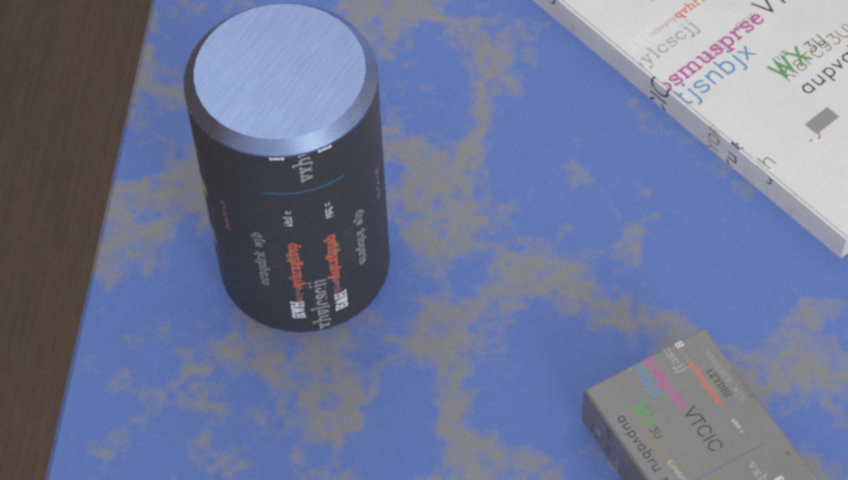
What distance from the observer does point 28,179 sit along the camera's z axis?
1504 millimetres

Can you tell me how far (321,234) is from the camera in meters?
0.69

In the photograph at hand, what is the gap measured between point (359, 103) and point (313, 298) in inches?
3.82

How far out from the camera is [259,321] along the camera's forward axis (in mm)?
741

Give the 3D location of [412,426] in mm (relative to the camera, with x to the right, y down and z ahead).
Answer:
(-4, 69, 721)

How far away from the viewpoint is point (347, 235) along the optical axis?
2.284ft

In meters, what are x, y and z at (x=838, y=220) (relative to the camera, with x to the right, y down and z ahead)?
(0.159, -0.007, 0.750)

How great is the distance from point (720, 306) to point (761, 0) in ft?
0.47

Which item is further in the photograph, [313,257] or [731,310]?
[731,310]

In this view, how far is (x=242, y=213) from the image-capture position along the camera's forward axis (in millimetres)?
679

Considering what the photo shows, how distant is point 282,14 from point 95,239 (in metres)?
1.09

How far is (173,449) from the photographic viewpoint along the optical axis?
718mm

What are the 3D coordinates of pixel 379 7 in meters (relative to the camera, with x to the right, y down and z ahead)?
(-0.019, -0.099, 0.832)

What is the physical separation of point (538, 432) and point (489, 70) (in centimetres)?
17.0

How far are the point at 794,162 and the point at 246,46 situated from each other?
232 mm

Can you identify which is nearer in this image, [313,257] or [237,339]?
[313,257]

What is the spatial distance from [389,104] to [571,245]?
100 millimetres

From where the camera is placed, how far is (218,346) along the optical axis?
2.433 ft

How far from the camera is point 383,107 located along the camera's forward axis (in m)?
0.80

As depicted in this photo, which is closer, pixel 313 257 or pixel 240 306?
pixel 313 257

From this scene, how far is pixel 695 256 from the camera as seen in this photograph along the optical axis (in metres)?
0.76
